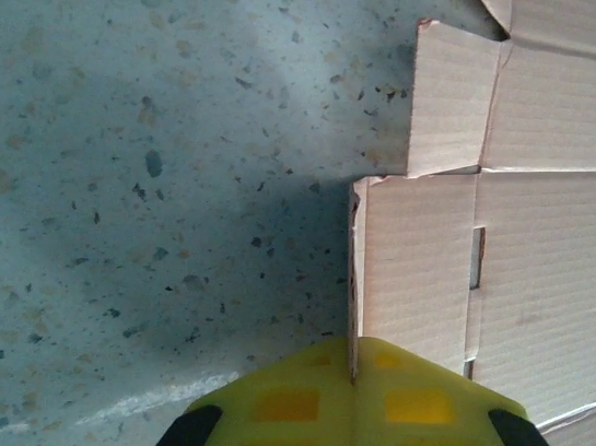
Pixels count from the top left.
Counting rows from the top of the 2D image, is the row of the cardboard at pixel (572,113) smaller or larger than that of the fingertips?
smaller

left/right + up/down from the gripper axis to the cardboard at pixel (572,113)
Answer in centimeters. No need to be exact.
7 cm right, 4 cm up

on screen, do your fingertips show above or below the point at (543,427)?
above

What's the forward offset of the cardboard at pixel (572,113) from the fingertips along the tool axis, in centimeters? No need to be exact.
7 cm

